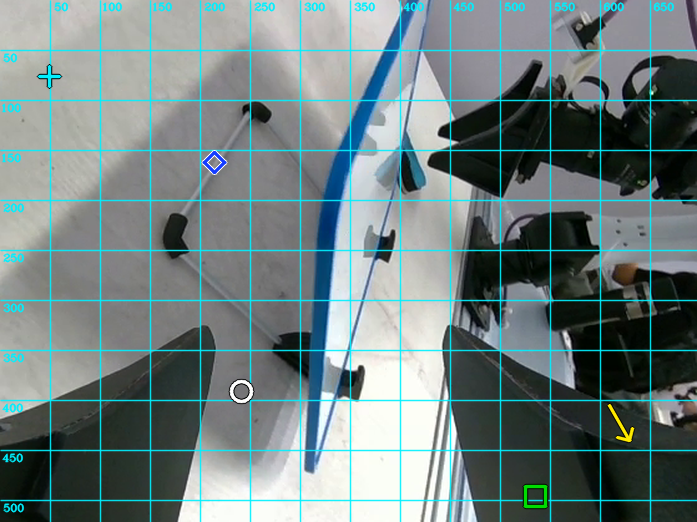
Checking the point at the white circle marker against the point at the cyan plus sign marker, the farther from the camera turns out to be the point at the white circle marker.
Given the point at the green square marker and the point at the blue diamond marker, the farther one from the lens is the point at the blue diamond marker.
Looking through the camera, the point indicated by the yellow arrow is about sixty-five millimetres away.
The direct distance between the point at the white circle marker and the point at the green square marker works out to two hundred twenty-seven millimetres.
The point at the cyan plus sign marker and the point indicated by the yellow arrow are two hundred seventy-five millimetres apart.
